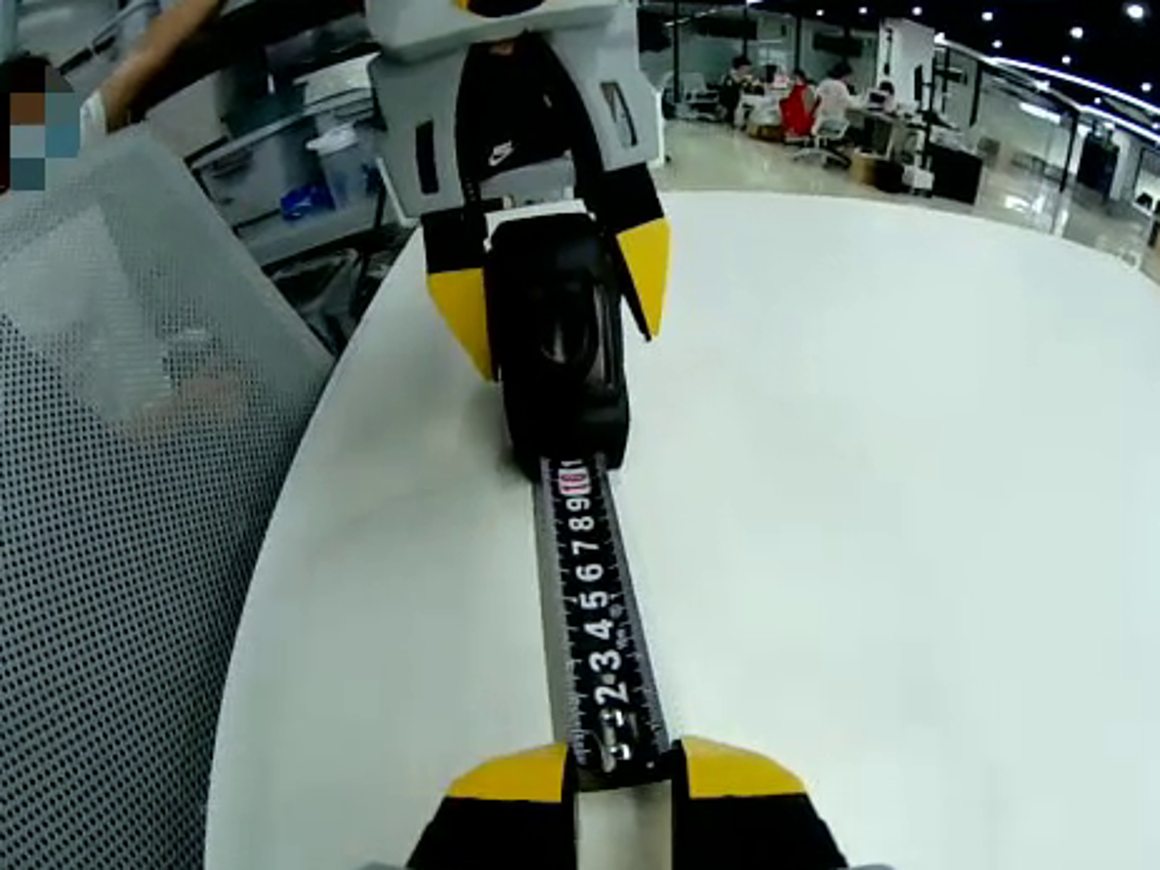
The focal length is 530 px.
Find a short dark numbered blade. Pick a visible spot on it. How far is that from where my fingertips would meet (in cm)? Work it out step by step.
Where the fingertips would meet: at (646, 738), depth ≈ 12.5 cm
Short dark numbered blade: at (617, 735), depth ≈ 11.5 cm
Ahead = object depth − fingertip depth = 11.5 − 12.5 = -1.0 cm
Right of the fingertips ≈ -0.7 cm
Down from the fingertips ≈ -0.6 cm
Straight-line distance = √(ahead² + right² + down²) = √((-1.0)² + (-0.7)² + (-0.6)²) = 1.4 cm
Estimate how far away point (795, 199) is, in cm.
50.9
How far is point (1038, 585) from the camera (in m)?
0.157
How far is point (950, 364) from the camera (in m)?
0.262
